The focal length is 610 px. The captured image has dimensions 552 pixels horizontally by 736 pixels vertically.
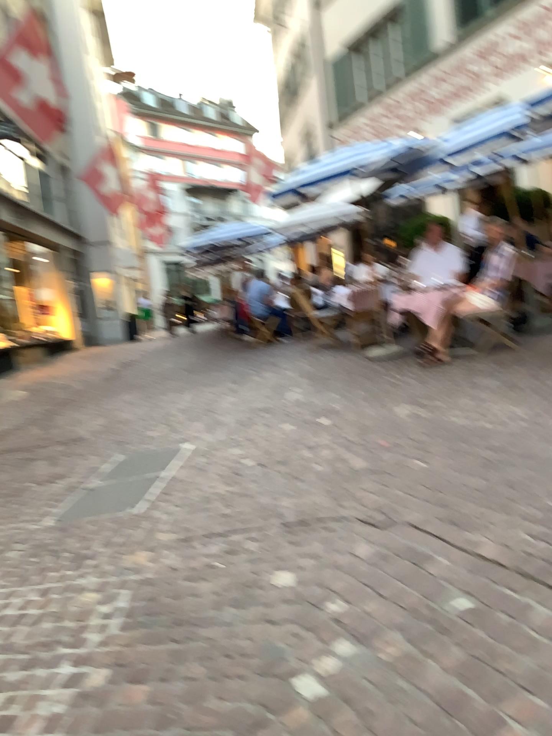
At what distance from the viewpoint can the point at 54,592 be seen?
289cm

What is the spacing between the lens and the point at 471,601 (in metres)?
2.20

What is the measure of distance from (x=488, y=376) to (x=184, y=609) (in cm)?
292

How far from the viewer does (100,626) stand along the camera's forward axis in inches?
99.2

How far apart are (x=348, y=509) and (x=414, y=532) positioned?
1.50 ft

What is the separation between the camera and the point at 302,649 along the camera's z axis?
2.14m

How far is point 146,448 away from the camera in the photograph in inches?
197

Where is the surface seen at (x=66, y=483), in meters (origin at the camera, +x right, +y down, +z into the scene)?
(-1.54, 0.91, 4.52)

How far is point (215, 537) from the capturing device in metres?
3.13

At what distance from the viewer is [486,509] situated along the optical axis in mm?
2861

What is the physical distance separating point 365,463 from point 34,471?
2.73 meters

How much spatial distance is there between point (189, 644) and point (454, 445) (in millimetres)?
2115

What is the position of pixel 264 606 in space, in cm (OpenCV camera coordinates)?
(-4, 98, 244)

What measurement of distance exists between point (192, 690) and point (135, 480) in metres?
2.35

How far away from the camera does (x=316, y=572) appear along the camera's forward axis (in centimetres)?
261

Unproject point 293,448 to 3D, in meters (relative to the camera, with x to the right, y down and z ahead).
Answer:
(0.13, 0.62, 4.31)

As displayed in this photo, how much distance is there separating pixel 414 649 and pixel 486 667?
234 mm

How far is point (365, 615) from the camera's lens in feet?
7.38
